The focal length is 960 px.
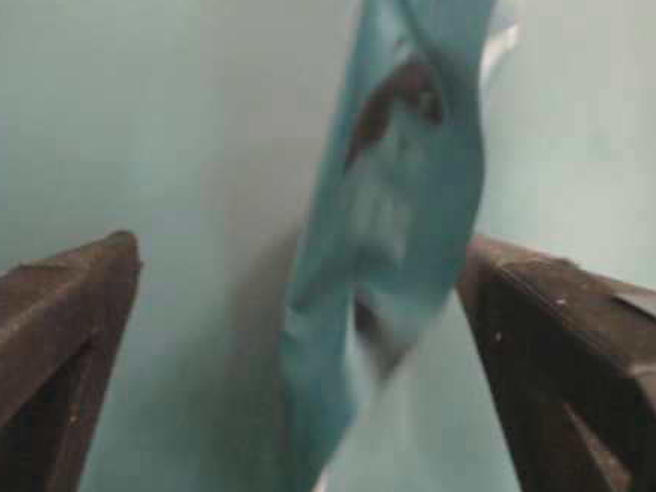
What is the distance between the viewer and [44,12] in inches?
10.47

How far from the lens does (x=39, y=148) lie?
0.23m

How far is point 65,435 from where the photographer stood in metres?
0.13

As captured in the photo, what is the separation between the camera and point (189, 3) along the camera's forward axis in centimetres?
27.7

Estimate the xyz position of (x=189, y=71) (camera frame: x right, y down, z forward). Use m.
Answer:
(-0.038, -0.047, 0.259)

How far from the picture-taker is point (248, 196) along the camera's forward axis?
235 mm

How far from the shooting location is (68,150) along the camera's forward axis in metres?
0.24

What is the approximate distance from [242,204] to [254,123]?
28mm

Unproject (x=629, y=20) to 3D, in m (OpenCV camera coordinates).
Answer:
(0.094, -0.070, 0.297)

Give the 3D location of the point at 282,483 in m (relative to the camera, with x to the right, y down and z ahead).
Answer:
(-0.009, 0.047, 0.193)

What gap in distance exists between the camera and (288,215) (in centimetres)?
23.5

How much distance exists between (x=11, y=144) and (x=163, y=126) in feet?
0.12

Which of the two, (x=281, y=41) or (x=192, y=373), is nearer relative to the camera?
(x=192, y=373)

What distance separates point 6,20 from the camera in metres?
0.26

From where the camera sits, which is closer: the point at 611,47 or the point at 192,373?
the point at 192,373

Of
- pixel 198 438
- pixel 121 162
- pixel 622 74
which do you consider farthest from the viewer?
pixel 622 74

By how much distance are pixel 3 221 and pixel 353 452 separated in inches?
3.75

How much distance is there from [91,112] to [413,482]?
0.12m

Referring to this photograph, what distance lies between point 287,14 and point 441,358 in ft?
0.39

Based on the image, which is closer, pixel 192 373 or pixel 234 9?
pixel 192 373

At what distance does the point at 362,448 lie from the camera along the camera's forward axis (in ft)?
0.66

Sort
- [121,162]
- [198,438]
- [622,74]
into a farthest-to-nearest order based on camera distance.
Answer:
1. [622,74]
2. [121,162]
3. [198,438]
